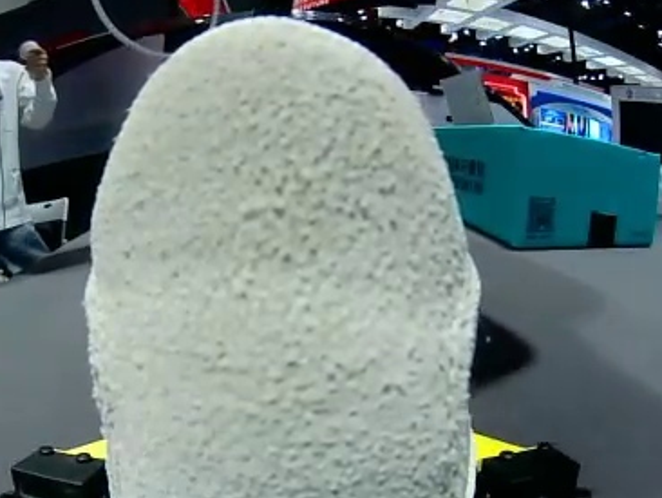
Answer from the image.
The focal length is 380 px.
the spot at pixel (219,89) distance to camera (cm): 5.3
which farther the spot at pixel (532,187) vs the spot at pixel (463,49): spot at pixel (463,49)
depth reading for the spot at pixel (491,44) (cm): 540.2
the spot at pixel (456,31) camera depth (cm): 543.3
the spot at pixel (120,330) depth value (cm): 5.1
the spot at pixel (368,151) z-depth (cm): 5.5
spatial distance the spot at pixel (463,49) to the spot at pixel (219,89) (cm): 660.6
